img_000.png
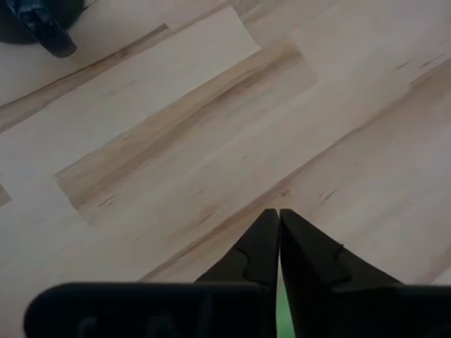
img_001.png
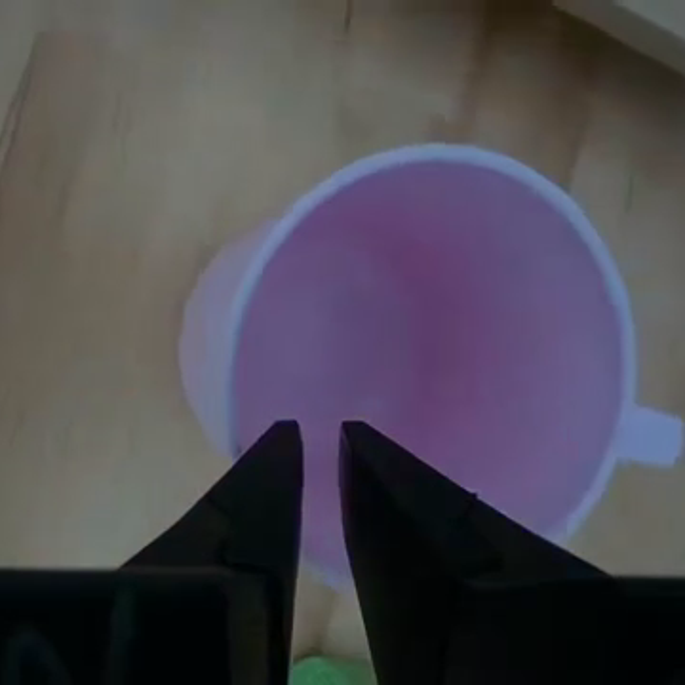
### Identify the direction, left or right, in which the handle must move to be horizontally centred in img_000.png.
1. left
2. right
2

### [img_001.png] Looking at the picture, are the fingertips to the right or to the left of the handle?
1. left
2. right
1

